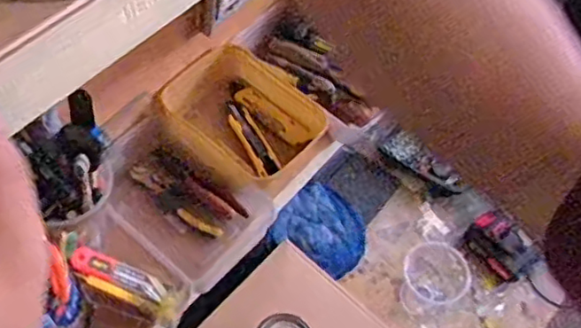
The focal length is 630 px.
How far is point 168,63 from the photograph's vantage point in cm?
89.1

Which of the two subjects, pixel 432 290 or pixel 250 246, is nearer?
pixel 250 246

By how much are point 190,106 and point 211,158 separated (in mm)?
102

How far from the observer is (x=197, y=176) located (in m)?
0.852

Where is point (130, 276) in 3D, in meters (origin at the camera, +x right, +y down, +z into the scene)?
(-0.186, 0.130, 0.737)

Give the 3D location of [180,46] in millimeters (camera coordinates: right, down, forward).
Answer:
(-154, -164, 889)

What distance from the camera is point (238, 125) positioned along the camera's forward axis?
907 mm

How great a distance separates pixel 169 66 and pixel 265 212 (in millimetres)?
259

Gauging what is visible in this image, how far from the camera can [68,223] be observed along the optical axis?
67.1 centimetres

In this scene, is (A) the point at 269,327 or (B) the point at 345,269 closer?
(A) the point at 269,327

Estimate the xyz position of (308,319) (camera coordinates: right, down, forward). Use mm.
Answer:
(26, 223, 906)

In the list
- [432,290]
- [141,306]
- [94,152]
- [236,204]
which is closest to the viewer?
[94,152]

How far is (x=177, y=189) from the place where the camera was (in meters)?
0.841

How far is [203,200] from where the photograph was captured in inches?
32.98

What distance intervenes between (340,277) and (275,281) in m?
0.109

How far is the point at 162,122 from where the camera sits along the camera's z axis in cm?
86.3

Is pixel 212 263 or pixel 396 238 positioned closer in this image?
pixel 212 263

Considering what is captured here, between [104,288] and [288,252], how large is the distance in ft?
0.880

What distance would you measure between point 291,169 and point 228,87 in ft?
0.537

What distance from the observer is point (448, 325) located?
93.5 centimetres

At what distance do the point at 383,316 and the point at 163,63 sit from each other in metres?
0.478

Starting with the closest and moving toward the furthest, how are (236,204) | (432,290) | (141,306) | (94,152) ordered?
(94,152) → (141,306) → (236,204) → (432,290)

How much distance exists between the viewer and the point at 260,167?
2.898 ft
